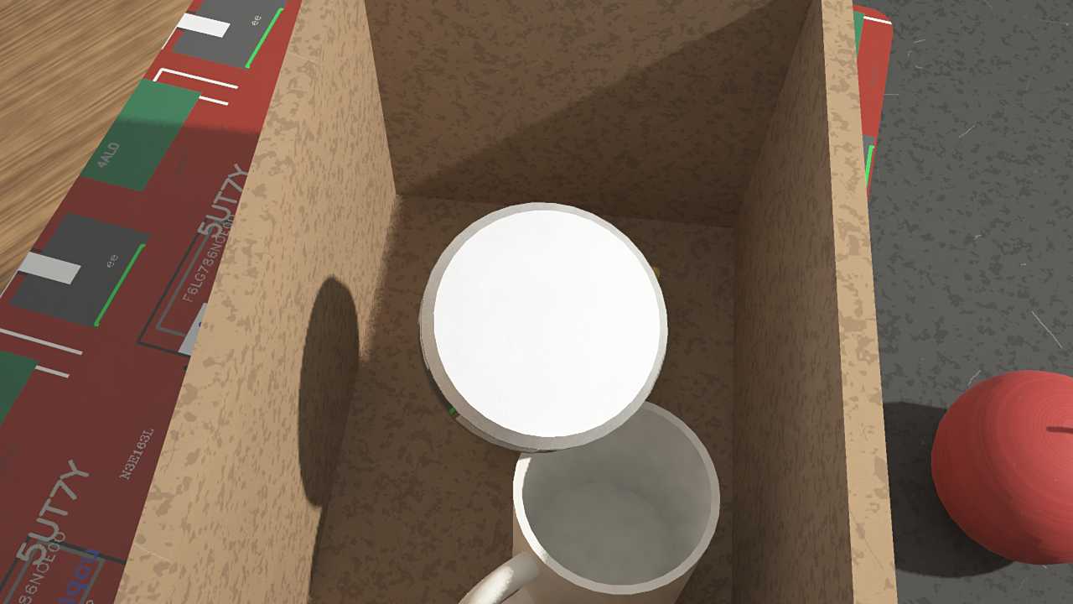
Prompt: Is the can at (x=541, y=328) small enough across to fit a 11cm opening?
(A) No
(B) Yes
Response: (B)

